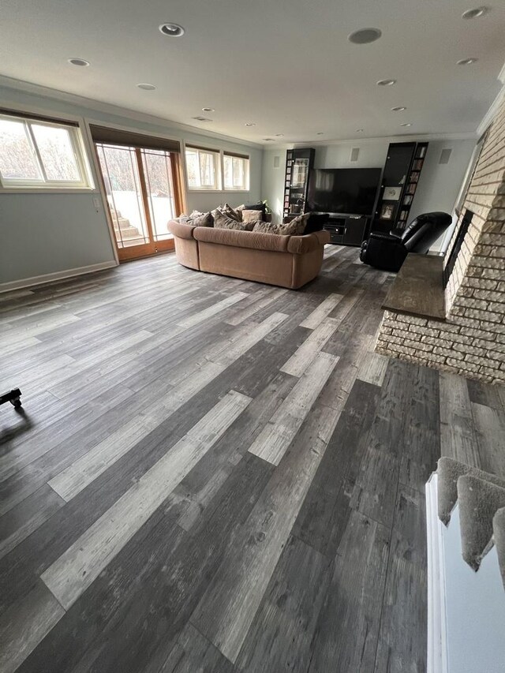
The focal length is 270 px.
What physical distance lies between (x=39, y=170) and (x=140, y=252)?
1910 mm

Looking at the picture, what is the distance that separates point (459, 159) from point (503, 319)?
6141 mm

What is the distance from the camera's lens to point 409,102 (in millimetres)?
3654

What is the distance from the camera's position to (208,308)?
317cm

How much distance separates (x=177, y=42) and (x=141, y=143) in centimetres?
293

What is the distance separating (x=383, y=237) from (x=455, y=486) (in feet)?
14.6

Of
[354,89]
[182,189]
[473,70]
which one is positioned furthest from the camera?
[182,189]

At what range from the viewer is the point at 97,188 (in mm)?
4285

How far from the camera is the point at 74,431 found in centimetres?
157

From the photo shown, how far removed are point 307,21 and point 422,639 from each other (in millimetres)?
3324

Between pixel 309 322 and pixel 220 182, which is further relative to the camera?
pixel 220 182

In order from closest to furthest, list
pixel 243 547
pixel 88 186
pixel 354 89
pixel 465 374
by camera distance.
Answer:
pixel 243 547, pixel 465 374, pixel 354 89, pixel 88 186

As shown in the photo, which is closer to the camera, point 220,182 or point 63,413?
point 63,413

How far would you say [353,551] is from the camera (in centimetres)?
105

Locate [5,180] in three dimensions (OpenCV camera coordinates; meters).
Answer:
(-3.07, -1.94, 3.39)

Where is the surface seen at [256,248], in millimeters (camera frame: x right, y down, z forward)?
(48, -1189, 3707)

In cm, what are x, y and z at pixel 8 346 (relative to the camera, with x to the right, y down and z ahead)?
(-212, 9, 237)

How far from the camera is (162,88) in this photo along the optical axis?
331 cm

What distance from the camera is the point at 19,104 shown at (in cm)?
325

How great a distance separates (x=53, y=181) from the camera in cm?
386

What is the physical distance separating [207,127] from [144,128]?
1.41 metres

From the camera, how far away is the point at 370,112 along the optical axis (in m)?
4.19

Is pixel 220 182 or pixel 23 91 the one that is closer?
pixel 23 91
